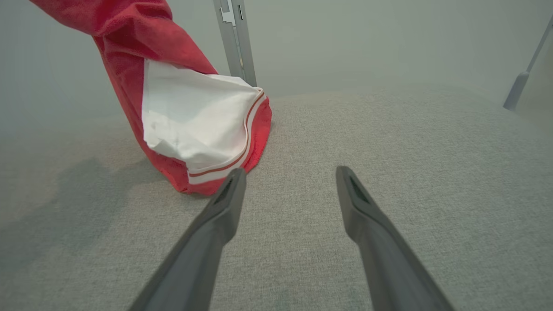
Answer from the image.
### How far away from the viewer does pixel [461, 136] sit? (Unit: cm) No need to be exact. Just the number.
28

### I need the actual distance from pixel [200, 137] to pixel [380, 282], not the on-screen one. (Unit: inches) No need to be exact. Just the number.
7

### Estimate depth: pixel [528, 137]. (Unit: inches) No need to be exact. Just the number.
10

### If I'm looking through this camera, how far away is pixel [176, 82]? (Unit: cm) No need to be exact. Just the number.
21

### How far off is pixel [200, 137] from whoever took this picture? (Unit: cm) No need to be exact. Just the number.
21

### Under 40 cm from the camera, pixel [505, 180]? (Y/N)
Y

